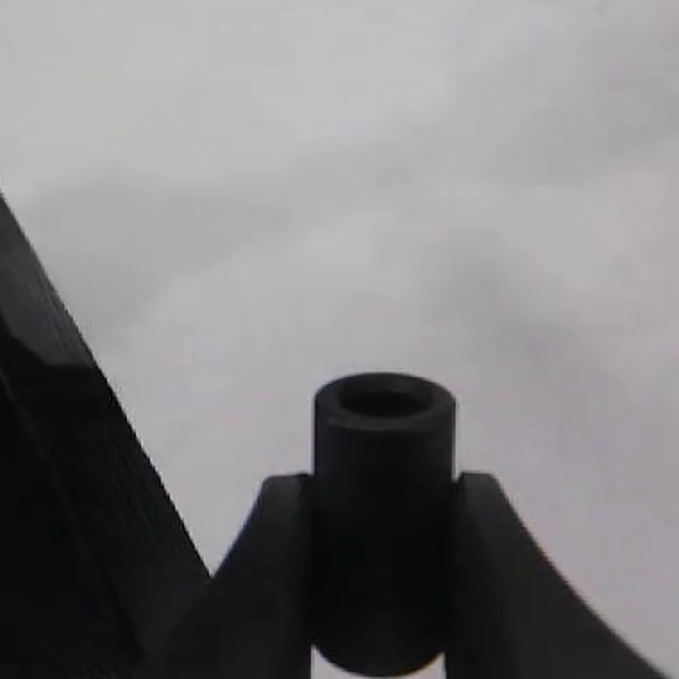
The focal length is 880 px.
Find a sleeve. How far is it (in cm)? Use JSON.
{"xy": [386, 522], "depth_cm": 10.2}
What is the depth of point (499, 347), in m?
0.39
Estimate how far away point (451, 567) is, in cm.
10.1
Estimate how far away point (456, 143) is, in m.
0.44
